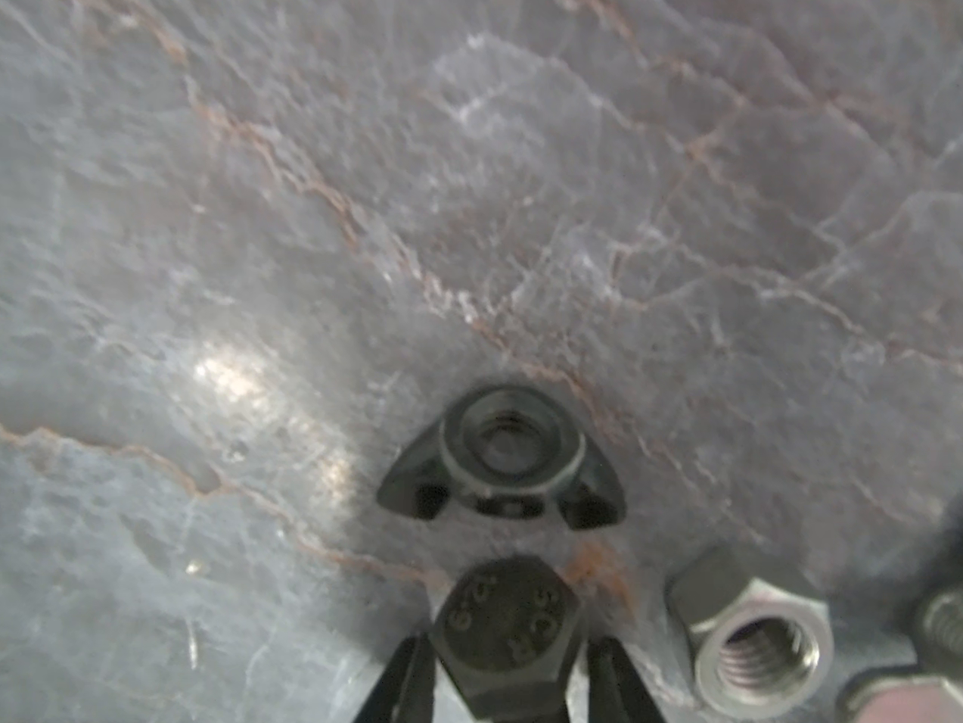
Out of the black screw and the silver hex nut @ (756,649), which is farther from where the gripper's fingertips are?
The silver hex nut.
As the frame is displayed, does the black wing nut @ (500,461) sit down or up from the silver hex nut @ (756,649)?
Up.
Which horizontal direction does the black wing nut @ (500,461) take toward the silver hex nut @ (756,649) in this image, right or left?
Right.
